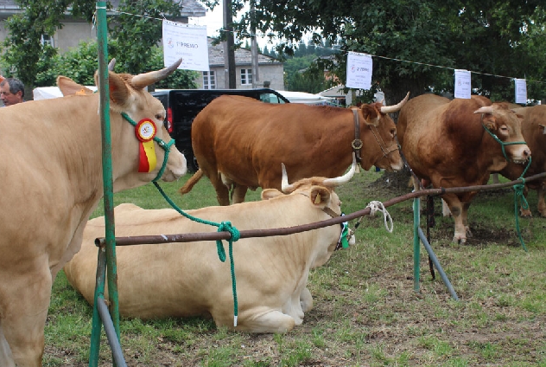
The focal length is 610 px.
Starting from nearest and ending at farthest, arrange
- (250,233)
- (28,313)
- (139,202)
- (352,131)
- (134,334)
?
(28,313) → (250,233) → (134,334) → (352,131) → (139,202)

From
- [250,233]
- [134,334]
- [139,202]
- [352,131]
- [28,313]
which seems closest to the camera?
[28,313]

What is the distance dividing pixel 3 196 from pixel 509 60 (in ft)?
36.4

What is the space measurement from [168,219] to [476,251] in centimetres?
380

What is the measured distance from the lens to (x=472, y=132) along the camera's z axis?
7390 millimetres

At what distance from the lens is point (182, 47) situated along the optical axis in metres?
7.41

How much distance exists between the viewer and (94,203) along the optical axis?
3157 mm

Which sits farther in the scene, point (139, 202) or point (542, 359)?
point (139, 202)

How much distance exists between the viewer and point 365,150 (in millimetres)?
6868

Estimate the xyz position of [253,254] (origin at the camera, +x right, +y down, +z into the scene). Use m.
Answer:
(-0.14, 0.52, 4.44)

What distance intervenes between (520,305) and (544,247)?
2460 mm

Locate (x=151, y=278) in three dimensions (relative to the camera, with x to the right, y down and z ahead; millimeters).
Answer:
(-885, 690, 4413)

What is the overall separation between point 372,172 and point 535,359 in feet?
35.5

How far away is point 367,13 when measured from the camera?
9.34 m

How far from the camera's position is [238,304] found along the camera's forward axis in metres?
4.26

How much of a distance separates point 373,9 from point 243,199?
3686mm

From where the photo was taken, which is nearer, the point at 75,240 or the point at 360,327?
the point at 75,240

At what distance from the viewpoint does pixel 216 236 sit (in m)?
3.32

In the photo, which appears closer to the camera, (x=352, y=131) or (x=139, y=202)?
(x=352, y=131)

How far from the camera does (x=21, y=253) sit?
8.54 feet

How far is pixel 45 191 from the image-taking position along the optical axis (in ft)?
8.86

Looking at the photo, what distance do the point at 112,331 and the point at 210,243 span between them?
1.84 m

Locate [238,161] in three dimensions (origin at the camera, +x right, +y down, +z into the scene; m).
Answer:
(-0.42, -0.27, 7.28)
